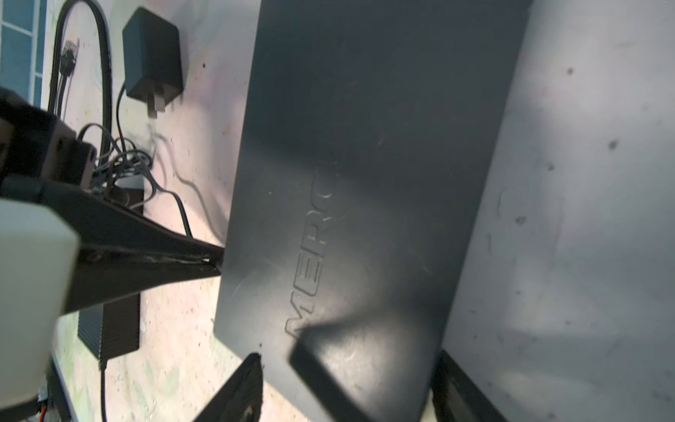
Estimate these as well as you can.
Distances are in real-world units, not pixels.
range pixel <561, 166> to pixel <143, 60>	24.3 cm
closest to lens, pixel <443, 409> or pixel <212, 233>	pixel <443, 409>
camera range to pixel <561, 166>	7.7 cm
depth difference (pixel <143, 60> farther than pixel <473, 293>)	9.3 cm
